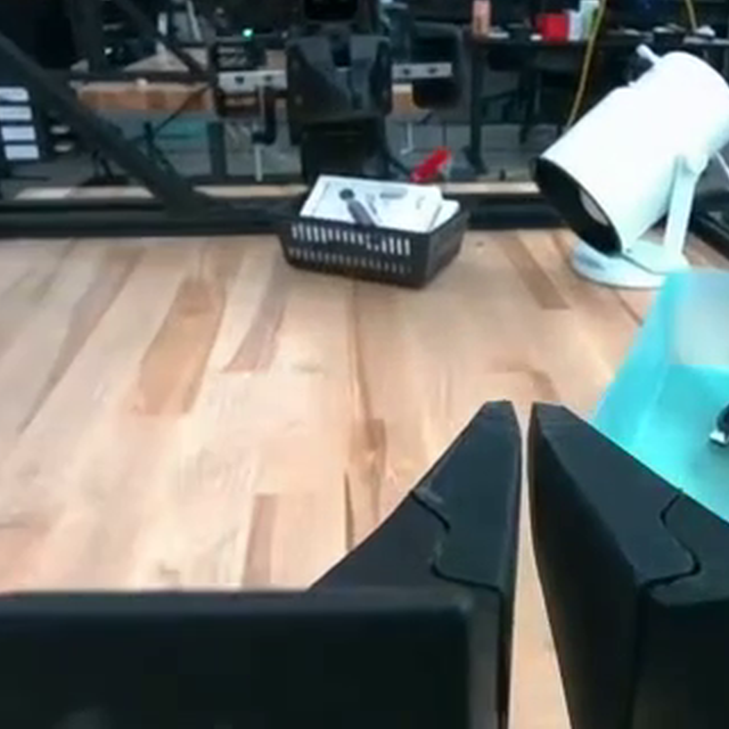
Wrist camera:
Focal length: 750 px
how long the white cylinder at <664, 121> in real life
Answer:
approx. 16.7 centimetres
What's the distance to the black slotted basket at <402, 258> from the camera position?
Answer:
approx. 58.9 centimetres
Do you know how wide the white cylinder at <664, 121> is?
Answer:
approx. 8.7 centimetres
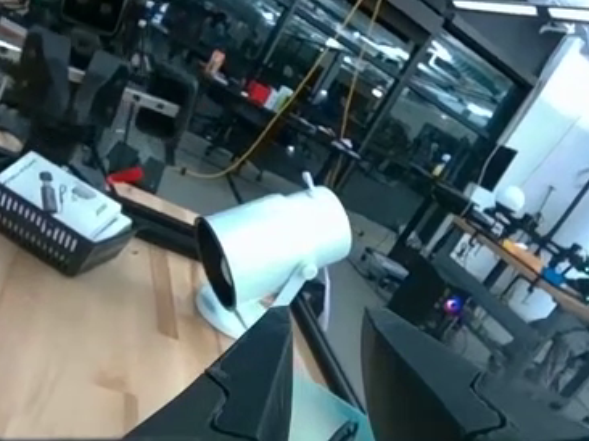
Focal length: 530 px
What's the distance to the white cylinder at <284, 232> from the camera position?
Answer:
approx. 55.2 centimetres
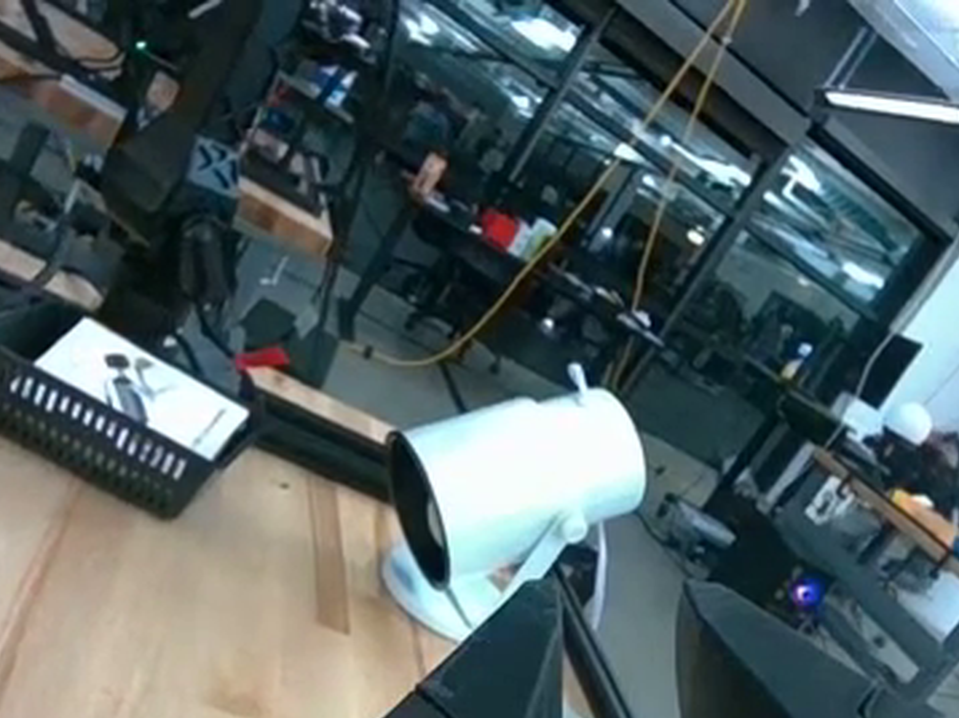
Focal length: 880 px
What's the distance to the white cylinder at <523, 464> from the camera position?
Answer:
approx. 54.9 centimetres
